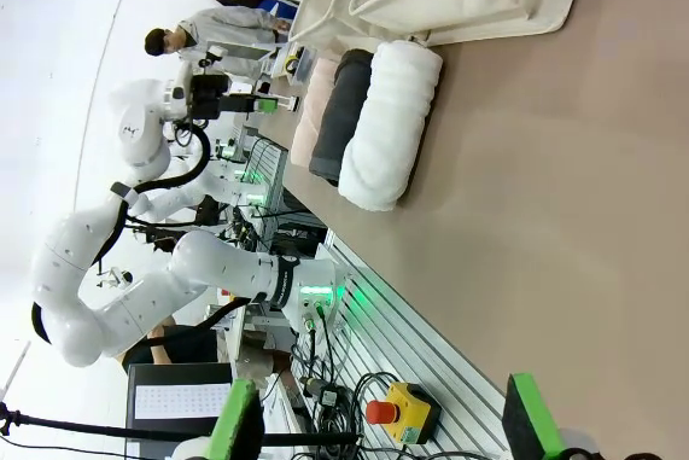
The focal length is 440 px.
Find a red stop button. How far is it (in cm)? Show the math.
Location: (390, 412)
Edges: (366, 412), (400, 412)
Apparent span = 400 − 366 = 34 px
True span ≈ 5.2 cm
Depth = focal length × true span / apparent span = 440 × 5.2 / 34 = 67.3 cm
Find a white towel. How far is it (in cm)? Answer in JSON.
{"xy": [392, 128], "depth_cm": 49.4}
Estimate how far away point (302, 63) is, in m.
1.84
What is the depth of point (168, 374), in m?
1.27
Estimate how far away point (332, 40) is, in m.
0.67
